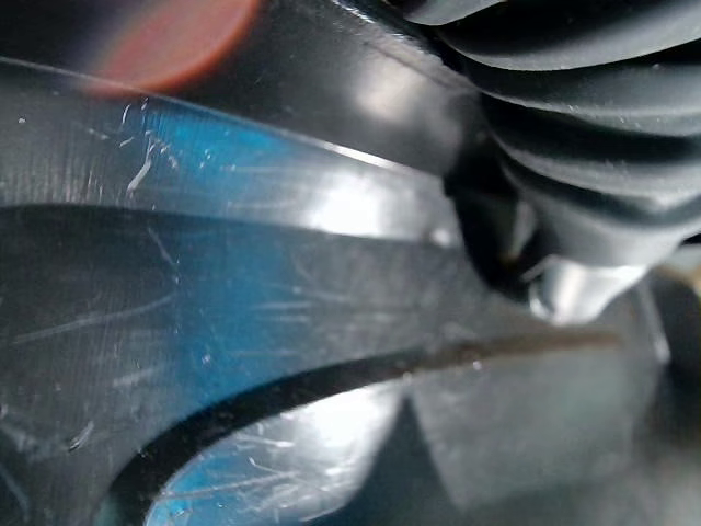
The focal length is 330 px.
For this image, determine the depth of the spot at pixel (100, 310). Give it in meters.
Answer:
0.078 meters.
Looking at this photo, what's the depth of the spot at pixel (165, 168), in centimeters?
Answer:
Around 8.9 centimeters.
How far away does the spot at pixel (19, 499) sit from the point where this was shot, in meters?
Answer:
The spot at pixel (19, 499) sits about 0.062 meters away.
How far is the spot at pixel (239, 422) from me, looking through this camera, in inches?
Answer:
Approximately 3.6 inches.
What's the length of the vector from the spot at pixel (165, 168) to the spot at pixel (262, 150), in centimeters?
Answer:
Roughly 2.8 centimeters in a straight line.
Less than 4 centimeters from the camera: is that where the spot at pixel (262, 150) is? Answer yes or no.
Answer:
no
